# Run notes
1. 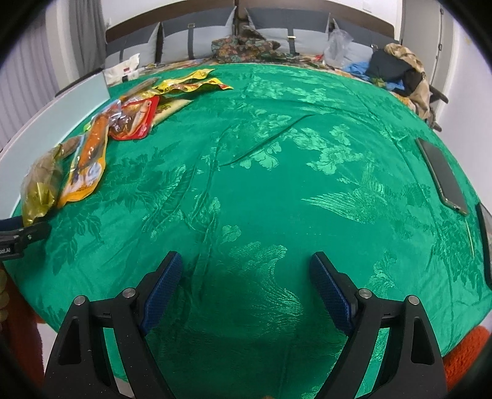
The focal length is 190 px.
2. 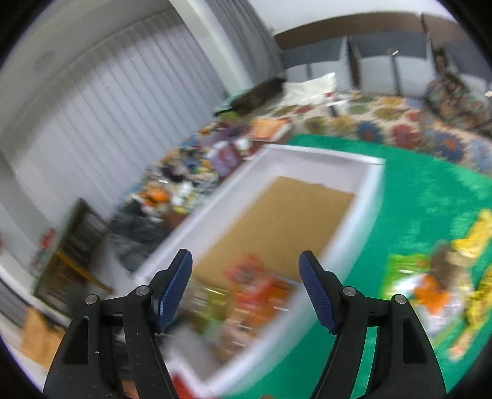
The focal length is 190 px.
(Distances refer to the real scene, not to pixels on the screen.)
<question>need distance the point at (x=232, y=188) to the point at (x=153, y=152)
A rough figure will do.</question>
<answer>Approx. 249 cm</answer>
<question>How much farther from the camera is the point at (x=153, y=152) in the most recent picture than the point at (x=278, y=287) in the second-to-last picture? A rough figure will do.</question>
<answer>237 cm</answer>
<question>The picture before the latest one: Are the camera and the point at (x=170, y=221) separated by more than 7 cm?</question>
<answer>Yes</answer>
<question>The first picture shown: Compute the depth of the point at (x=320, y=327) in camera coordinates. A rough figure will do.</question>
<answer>Approx. 9 cm</answer>
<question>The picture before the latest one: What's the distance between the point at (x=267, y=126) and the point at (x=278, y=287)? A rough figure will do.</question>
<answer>Approx. 19 cm</answer>
